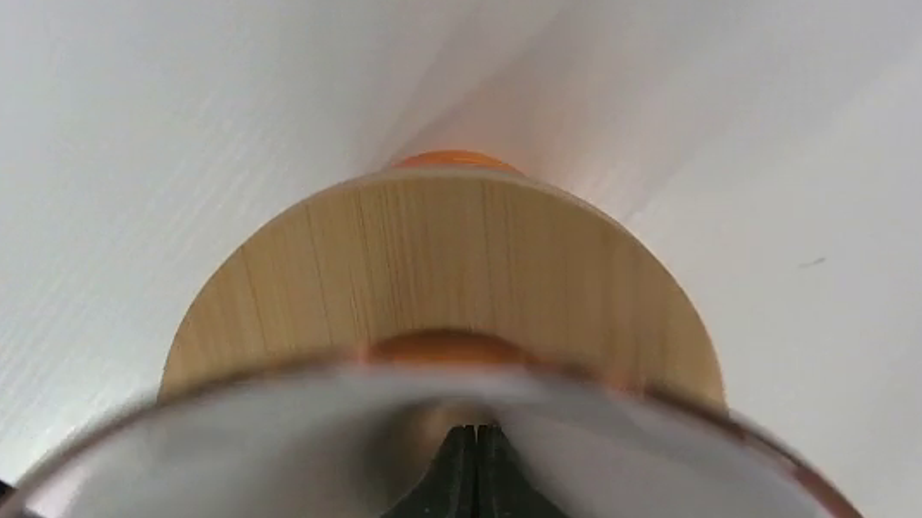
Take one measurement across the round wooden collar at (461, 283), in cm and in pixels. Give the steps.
True size ≈ 9.5 cm
Endpoints: (207, 280), (681, 287)
Size in the image = √((681 - 207)² + (287 - 280)²) = 474 px
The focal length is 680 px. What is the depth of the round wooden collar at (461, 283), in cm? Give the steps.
Distance from the camera = focal length · true size / size in the image = 680 · 9.5 / 474 = 13.6 cm
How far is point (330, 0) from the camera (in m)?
0.230
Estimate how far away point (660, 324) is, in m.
0.136
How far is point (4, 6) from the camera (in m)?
0.227
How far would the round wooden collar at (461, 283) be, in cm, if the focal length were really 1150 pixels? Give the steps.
Distance from the camera = focal length · true size / size in the image = 1150 · 9.5 / 474 = 23.0 cm
